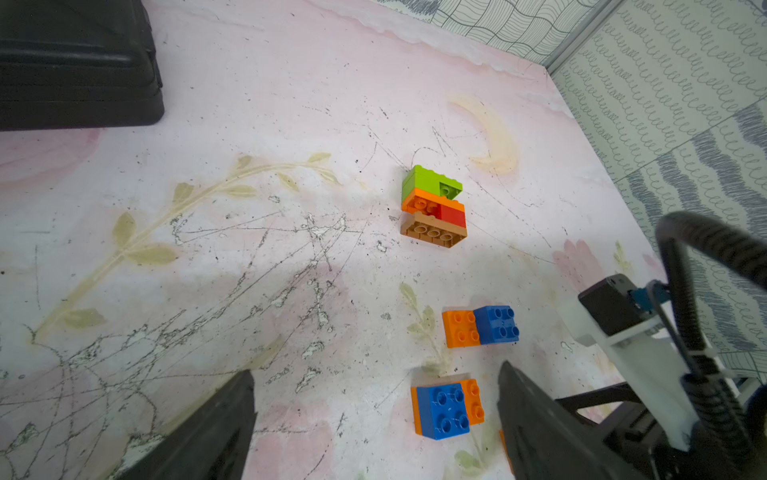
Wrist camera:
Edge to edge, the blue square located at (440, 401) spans 0.04 metres.
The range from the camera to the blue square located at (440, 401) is 0.21 metres.
